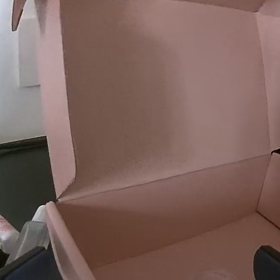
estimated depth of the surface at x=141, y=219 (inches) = 8.0
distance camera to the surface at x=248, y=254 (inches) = 8.2
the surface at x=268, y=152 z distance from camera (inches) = 9.8
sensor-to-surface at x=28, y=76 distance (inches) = 15.5
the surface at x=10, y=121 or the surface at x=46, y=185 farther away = surface at x=10, y=121
